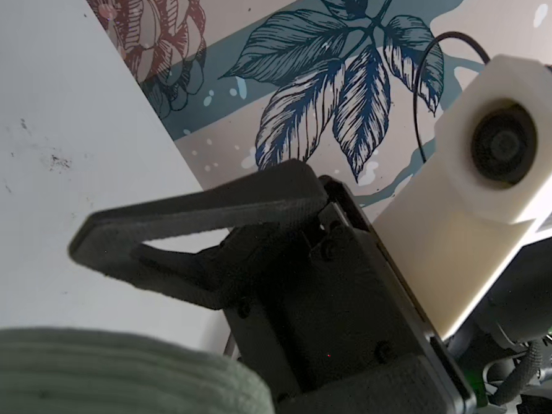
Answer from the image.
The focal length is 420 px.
How much distance separates the camera from point (265,212) (cm)? Roughly is fine. around 13 cm
Is point (470,283) nearer the camera than point (10,47), or is it the reverse? point (470,283)
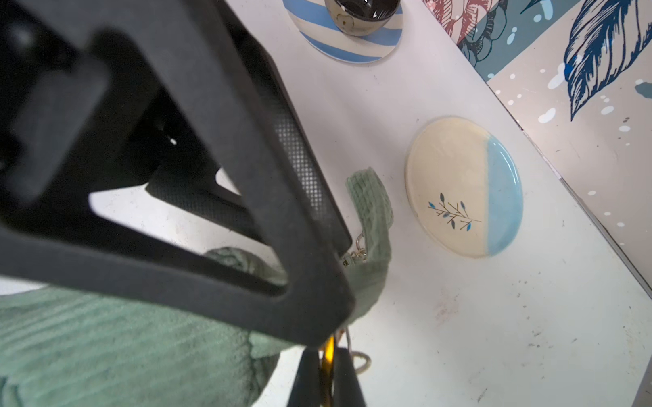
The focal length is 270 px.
How much distance separates the camera from point (558,239) (cm)? Roughly is fine. around 46 cm
Is point (481,73) nearer the camera than point (379,131), or is it the reverse? point (379,131)
